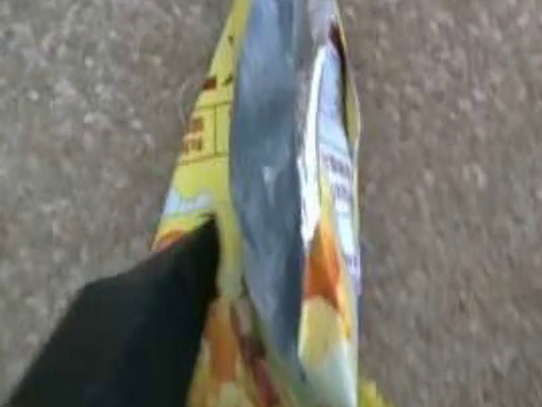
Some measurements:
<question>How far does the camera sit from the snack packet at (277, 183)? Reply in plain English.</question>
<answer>The snack packet at (277, 183) sits about 12.4 cm away.</answer>
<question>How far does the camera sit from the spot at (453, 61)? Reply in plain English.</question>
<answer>The spot at (453, 61) sits about 15.7 cm away.</answer>
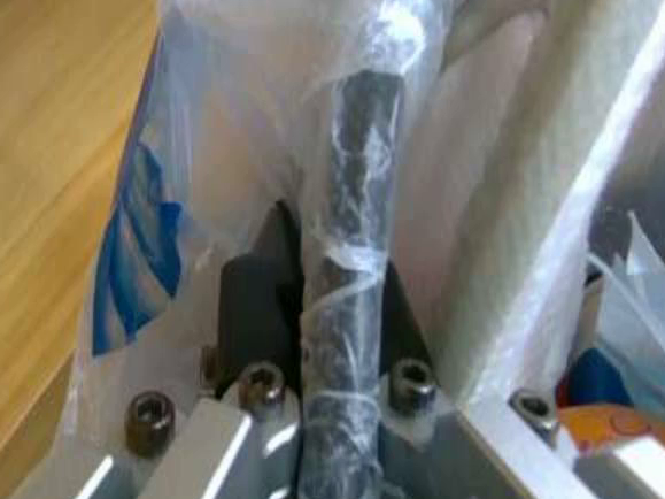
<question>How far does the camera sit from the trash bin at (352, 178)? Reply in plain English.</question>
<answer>The trash bin at (352, 178) sits about 9.8 cm away.</answer>
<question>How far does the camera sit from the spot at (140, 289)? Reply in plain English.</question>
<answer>The spot at (140, 289) sits about 14.3 cm away.</answer>
